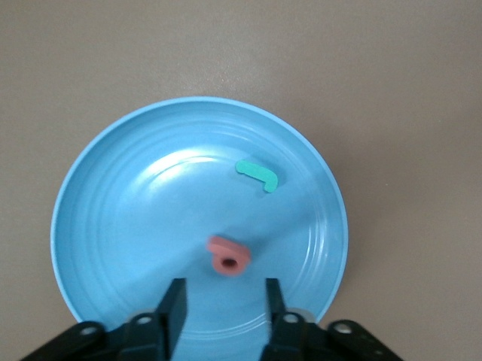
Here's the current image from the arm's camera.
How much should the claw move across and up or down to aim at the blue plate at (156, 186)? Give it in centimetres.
Left by 5.2 centimetres, up by 5.6 centimetres

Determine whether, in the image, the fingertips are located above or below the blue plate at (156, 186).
Below

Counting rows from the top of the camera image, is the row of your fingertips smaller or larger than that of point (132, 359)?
Smaller

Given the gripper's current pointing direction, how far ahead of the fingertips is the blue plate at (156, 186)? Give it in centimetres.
Approximately 4.9 centimetres

